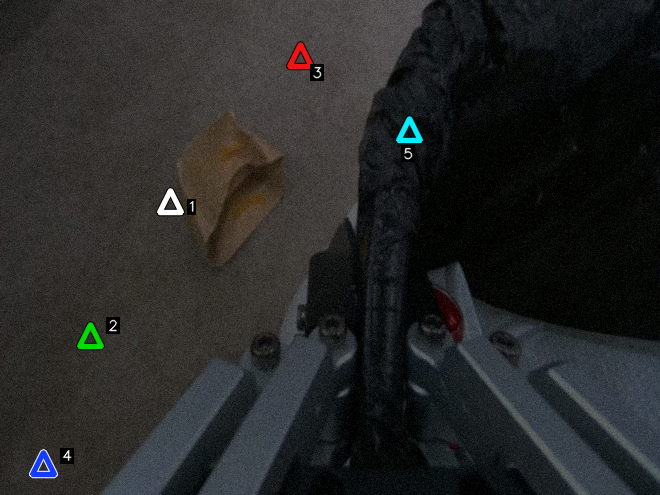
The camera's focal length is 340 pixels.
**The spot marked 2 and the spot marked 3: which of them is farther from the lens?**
spot marked 3

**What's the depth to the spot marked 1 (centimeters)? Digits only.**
50.7

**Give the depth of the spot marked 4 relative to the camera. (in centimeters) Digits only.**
35.6

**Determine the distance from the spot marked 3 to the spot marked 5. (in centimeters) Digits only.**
65.2

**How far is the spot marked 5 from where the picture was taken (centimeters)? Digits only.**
11.0

